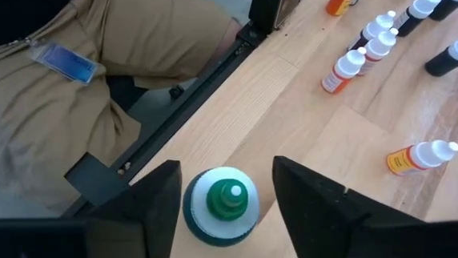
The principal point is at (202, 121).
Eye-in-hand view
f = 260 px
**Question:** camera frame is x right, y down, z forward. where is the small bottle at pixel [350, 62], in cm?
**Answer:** (11.3, -4.4, 20.0)

